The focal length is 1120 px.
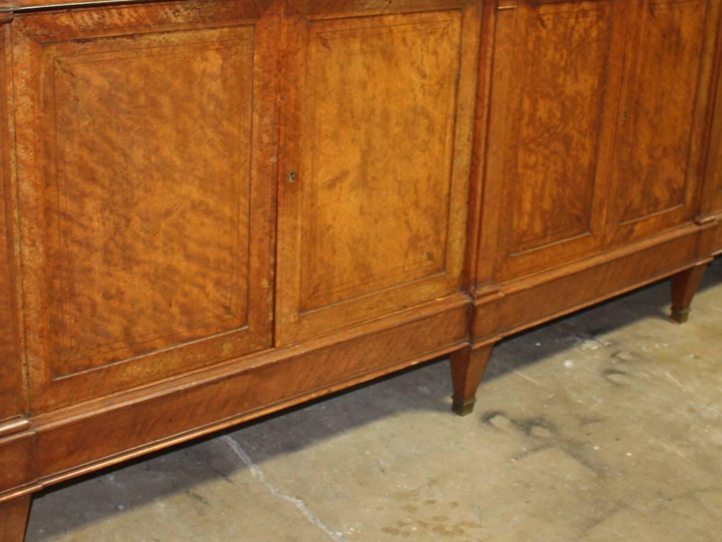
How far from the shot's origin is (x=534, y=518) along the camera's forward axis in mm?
2532

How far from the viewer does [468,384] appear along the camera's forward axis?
2915mm

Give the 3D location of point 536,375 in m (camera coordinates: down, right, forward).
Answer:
(0.29, 0.50, 3.17)

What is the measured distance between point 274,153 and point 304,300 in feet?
1.20

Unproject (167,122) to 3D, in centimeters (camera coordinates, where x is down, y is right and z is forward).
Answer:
(-28, -37, 216)

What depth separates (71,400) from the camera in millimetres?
2233

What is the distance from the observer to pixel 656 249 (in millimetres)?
3300

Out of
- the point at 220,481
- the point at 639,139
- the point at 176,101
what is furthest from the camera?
the point at 639,139

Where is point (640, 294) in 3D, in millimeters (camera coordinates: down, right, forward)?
(79, 936, 3736)

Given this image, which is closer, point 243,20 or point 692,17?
point 243,20

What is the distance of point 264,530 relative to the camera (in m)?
2.45

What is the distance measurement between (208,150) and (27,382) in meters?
0.56

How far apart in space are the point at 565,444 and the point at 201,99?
4.27 feet

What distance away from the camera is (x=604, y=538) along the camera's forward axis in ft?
8.13

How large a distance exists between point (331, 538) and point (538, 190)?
3.46 feet

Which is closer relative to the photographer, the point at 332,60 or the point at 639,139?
the point at 332,60

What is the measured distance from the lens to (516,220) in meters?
2.89

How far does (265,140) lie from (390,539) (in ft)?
2.93

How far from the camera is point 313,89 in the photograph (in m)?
2.36

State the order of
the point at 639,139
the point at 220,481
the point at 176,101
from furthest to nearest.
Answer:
the point at 639,139, the point at 220,481, the point at 176,101

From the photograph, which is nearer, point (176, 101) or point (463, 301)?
point (176, 101)

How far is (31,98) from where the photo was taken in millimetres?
1988

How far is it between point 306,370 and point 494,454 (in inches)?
21.5
